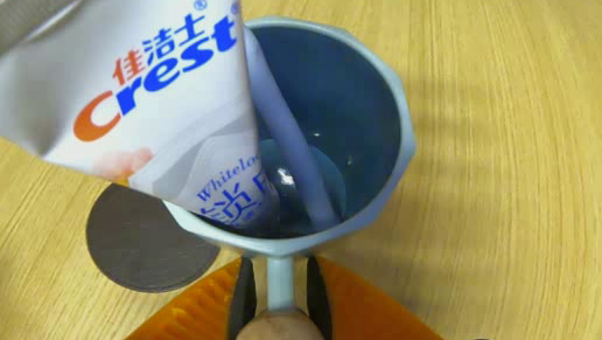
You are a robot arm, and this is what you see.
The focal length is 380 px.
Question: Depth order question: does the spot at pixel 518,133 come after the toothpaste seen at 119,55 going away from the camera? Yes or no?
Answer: yes

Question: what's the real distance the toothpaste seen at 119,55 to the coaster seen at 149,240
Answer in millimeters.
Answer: approx. 172 mm

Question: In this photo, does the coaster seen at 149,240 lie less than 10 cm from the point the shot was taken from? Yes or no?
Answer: no

